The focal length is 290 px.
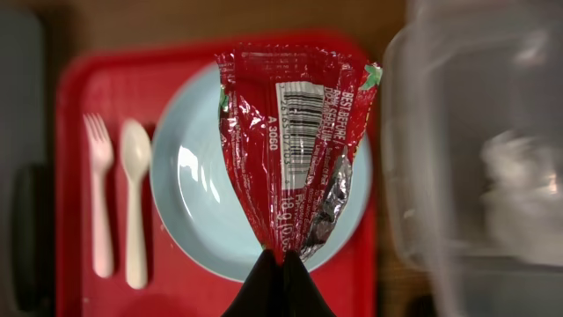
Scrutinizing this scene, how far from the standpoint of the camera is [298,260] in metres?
0.08

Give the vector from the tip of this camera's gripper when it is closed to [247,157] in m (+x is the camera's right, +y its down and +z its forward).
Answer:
(-0.011, -0.035, 0.005)

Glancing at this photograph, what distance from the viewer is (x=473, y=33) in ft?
0.73

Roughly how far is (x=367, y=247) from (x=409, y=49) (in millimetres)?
169

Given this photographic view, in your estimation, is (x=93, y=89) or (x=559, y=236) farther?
(x=93, y=89)

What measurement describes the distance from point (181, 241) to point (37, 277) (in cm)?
17.7

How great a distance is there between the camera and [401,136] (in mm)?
238

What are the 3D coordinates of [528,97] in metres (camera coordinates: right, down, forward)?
(0.193, -0.047, 0.218)

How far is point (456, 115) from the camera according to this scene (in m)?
0.23

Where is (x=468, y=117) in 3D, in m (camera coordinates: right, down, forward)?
(0.152, -0.032, 0.227)

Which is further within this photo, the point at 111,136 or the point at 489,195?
the point at 111,136

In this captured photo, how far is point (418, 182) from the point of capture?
234mm

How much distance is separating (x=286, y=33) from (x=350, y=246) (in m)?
0.20

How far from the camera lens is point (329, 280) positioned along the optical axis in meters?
0.25

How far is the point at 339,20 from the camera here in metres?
0.25

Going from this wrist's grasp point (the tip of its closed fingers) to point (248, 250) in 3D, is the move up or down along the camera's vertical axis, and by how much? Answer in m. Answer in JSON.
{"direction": "down", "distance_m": 0.050}

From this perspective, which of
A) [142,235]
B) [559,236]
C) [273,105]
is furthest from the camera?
[142,235]

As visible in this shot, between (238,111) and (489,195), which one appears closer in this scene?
(238,111)

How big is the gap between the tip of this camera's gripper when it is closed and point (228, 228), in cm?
18.0

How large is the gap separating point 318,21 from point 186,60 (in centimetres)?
13.2

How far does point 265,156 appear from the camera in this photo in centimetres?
9.8

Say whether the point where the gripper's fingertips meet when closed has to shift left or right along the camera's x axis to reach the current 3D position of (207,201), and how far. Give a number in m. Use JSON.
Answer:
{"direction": "left", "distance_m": 0.068}

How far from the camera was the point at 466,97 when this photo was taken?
0.23 m

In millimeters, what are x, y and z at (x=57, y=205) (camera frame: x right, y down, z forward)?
(-242, 53, 309)

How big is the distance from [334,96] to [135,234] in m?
0.26

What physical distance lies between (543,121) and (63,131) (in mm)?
434

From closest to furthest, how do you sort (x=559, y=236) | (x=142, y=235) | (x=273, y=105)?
(x=273, y=105) → (x=559, y=236) → (x=142, y=235)
